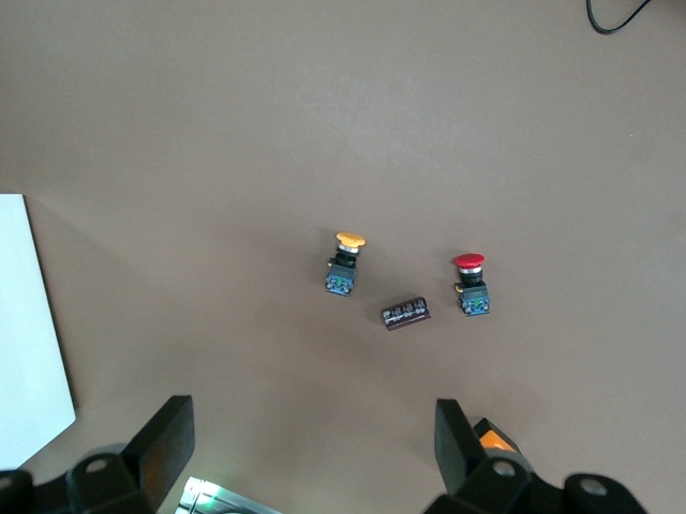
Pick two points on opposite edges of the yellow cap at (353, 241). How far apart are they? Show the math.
Real size ~ 3.6 cm
Opposite edges: (337, 237), (364, 244)
Apparent size = sqrt((364 - 337)**2 + (244 - 237)**2) = 28 px
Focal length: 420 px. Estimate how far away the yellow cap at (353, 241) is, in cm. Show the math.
Distance from the camera = focal length * real size / apparent size = 420 * 3.6 / 28 = 54.0 cm
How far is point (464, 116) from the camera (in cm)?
52.9
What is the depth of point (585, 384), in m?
0.591
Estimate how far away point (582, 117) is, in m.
0.522
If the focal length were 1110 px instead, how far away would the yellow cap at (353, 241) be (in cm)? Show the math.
Distance from the camera = focal length * real size / apparent size = 1110 * 3.6 / 28 = 142.7 cm
